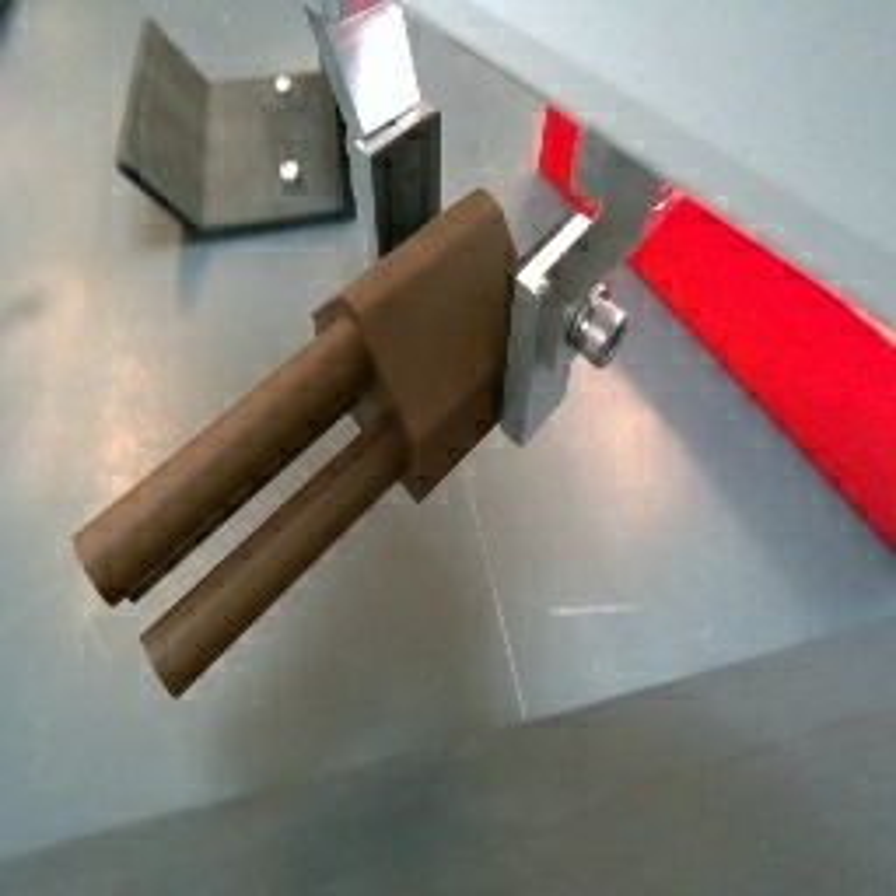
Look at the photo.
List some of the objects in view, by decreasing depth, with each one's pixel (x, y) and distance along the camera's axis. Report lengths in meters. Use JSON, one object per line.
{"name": "gray metal angle bracket", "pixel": [236, 155], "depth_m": 0.300}
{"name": "red bar", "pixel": [820, 369], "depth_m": 0.204}

